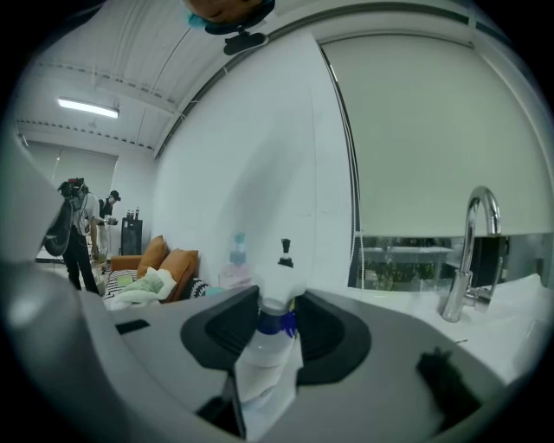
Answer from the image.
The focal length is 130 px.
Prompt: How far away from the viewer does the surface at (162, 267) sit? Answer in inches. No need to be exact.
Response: I'd estimate 25 in.

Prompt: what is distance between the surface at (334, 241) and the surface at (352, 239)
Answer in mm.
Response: I get 47 mm.

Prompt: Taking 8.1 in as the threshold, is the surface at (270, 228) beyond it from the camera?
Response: Yes.

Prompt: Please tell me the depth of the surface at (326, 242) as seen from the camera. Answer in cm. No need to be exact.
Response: About 33 cm from the camera.

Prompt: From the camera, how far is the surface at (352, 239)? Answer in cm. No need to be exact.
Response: Its depth is about 30 cm.

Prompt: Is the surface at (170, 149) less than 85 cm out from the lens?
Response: No.

